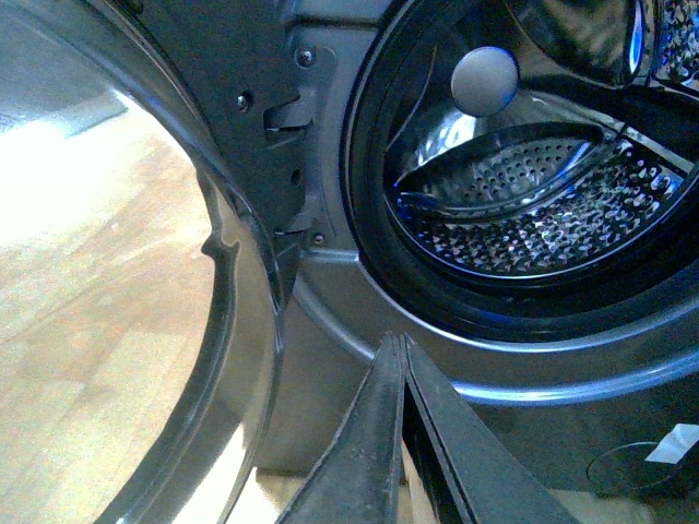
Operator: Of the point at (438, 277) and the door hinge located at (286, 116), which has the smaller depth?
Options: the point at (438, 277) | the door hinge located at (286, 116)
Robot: the door hinge located at (286, 116)
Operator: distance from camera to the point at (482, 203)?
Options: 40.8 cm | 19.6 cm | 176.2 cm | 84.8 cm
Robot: 84.8 cm
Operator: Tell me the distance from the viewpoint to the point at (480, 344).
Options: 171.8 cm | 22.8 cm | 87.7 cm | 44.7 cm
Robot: 44.7 cm
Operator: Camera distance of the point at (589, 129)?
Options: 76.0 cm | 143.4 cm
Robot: 76.0 cm
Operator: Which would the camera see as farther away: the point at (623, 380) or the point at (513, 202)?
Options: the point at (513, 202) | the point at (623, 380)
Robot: the point at (513, 202)
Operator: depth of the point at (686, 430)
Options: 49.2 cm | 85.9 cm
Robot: 49.2 cm
